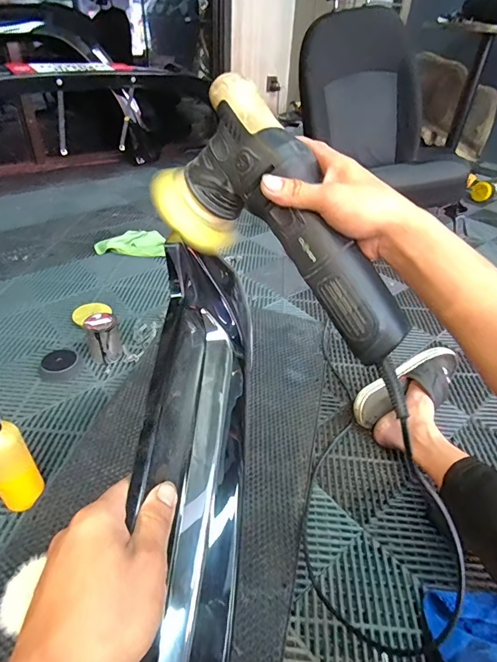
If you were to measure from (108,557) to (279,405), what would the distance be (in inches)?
26.48

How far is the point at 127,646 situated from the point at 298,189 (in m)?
0.33

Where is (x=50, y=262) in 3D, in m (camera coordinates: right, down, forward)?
(-0.654, -0.226, 1.322)

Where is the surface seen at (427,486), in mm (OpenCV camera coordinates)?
(328, 286, 735)

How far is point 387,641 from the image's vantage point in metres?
0.55

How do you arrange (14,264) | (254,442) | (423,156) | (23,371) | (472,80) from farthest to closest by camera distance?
1. (472,80)
2. (423,156)
3. (14,264)
4. (23,371)
5. (254,442)

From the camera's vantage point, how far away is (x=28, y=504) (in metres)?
0.67

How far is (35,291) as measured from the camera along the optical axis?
1194 millimetres

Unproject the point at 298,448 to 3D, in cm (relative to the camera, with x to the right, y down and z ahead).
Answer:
(9.9, 23.2, 78.9)

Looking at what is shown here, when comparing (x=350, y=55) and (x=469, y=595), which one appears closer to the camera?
(x=469, y=595)

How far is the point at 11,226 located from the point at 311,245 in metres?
1.55

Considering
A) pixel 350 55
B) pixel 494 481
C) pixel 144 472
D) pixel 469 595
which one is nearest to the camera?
pixel 144 472

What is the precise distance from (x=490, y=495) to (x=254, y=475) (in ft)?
1.25

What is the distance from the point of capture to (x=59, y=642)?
186 millimetres

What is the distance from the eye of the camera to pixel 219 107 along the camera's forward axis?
14.74 inches

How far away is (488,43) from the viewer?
6.104 ft

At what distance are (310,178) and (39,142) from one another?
2.16 m

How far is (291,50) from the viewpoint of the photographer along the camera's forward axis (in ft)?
7.69

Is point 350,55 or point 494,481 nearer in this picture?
point 494,481

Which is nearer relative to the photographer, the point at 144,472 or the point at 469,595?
the point at 144,472

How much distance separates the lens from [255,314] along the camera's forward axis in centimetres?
111.9

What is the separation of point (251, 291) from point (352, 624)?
0.86 m

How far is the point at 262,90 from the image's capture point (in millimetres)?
2418
